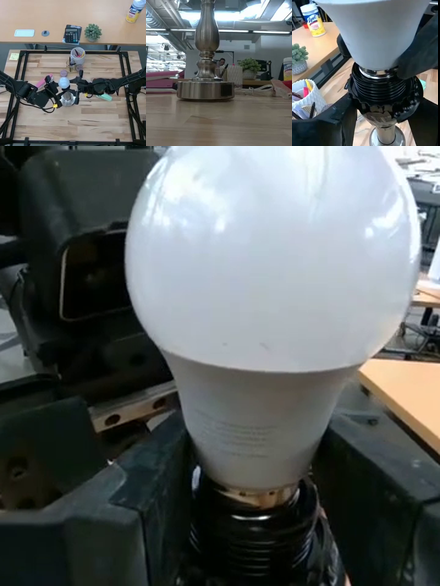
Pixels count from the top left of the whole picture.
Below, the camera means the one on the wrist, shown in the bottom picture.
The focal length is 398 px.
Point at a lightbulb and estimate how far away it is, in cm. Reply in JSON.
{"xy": [271, 305], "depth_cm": 6.3}
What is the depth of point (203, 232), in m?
0.06
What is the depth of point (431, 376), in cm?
101.7
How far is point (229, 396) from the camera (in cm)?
7.3
